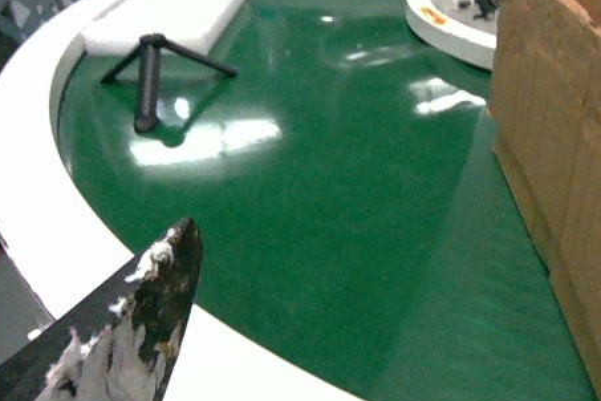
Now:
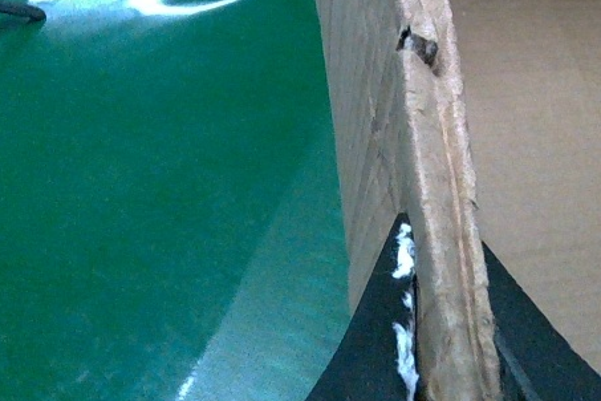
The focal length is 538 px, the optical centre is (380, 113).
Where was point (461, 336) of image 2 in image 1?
moved
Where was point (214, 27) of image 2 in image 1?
[372, 79]
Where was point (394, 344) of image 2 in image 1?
on the gripper
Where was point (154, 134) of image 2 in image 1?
[342, 140]
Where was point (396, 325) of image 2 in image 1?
on the gripper
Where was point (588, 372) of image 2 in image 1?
on the gripper
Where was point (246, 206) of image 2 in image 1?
[430, 182]
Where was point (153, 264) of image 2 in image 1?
[364, 216]
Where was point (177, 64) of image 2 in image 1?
[348, 100]
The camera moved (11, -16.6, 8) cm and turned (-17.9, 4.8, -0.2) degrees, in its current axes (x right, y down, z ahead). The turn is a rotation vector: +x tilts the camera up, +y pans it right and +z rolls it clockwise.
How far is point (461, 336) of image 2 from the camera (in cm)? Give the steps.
In image 1: it moved, so can't triangulate
Depth ~ 6.9 cm
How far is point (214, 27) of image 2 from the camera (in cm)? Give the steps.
In image 1: (372, 79)
Lens distortion: small
With the camera's turn undone = (372, 79) rotated by (17.9, -4.8, 0.2) degrees = (325, -100)
Parallax in y = -100 - 27 = -127 px
Pixels from centre = -100 - 113 = -213 px
Depth = (focal length * move down - pixels from centre * move ahead) / parallax = (538 * (-16.6) - (-213) * 8) / (-127) = (-8930.8 - (-1704)) / (-127) = -7226.8 / (-127) = 56.9 cm
